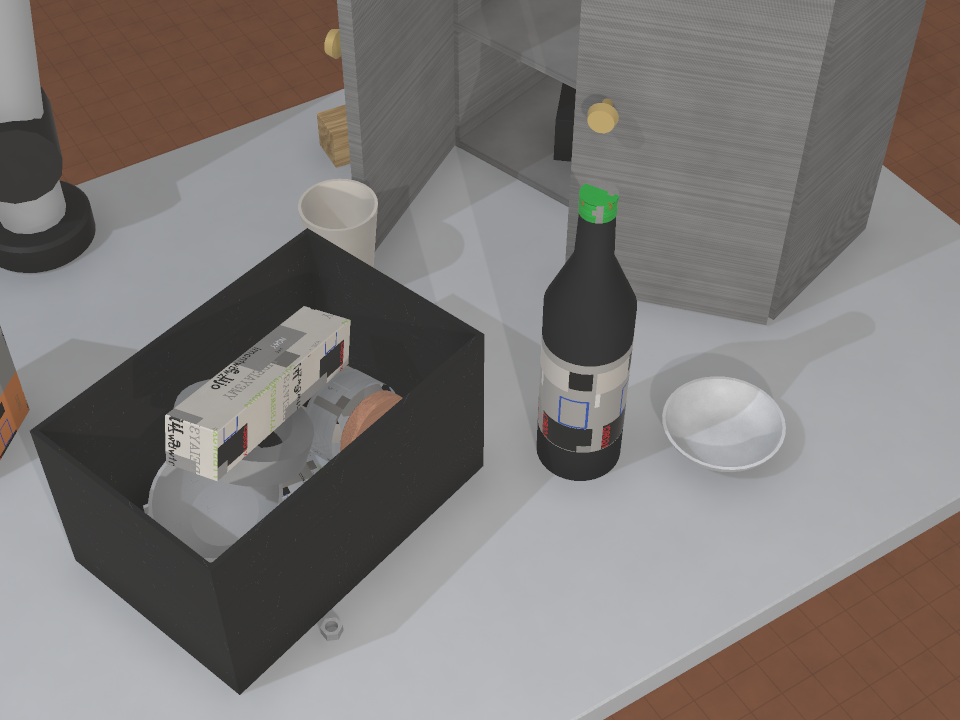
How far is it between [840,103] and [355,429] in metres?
0.511

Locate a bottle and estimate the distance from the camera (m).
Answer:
(586, 347), 1.144 m

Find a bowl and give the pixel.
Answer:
(723, 423)

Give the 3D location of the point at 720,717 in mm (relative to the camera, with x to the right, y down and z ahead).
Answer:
(343, 509, 2039)

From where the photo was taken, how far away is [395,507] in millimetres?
1182

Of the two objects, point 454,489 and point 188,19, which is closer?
point 454,489

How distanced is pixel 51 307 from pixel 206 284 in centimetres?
15.3

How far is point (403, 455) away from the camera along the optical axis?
3.765 ft

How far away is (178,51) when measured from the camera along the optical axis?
3.140 m

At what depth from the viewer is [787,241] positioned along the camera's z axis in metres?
1.334

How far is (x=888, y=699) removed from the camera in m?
2.059

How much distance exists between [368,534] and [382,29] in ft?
1.546

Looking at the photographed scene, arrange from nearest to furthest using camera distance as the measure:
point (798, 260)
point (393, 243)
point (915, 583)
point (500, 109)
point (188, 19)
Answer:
1. point (798, 260)
2. point (393, 243)
3. point (500, 109)
4. point (915, 583)
5. point (188, 19)

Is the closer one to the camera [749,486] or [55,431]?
[55,431]

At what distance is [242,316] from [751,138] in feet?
1.531

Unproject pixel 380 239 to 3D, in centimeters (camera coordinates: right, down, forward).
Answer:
(-10.2, -12.4, 147.2)

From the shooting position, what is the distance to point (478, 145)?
5.168 ft

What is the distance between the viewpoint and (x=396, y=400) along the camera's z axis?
1187mm

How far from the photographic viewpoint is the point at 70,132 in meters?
2.945
